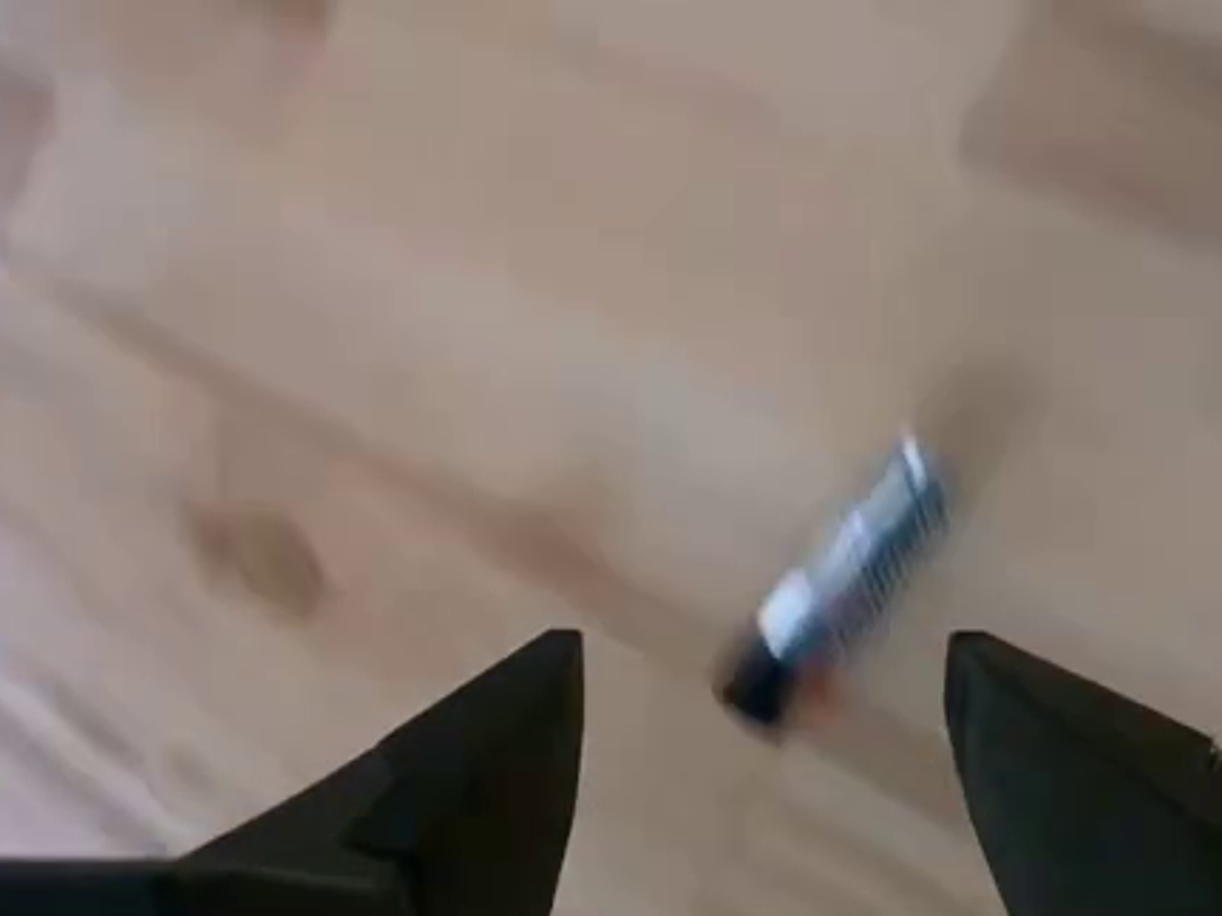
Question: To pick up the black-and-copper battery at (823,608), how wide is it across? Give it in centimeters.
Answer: Something like 1.4 centimeters.

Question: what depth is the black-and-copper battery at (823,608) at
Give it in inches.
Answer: The camera is 5.8 inches from the black-and-copper battery at (823,608).

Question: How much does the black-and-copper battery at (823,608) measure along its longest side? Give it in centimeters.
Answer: I'd put the black-and-copper battery at (823,608) at 5.1 centimeters.

